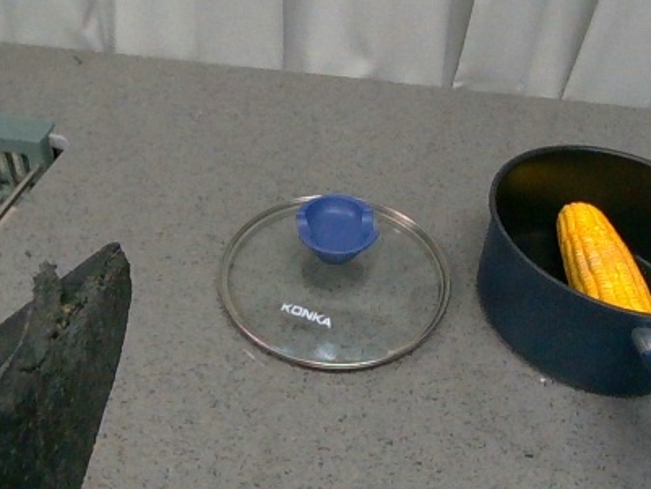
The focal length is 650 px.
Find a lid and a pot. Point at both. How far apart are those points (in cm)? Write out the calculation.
Lid: at (333, 281), depth ≈ 47.8 cm
Pot: at (598, 346), depth ≈ 38.1 cm
Gap across the image ≈ 15.8 cm
Depth gap = 47.8 − 38.1 = 9.7 cm
Total distance = √(gap across the image² + depth gap²) = √(15.8² + 9.7²) = 18.5 cm
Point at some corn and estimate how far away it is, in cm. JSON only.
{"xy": [601, 265], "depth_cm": 42.3}
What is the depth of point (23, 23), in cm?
76.0
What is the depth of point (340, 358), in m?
0.419
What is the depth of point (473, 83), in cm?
73.6
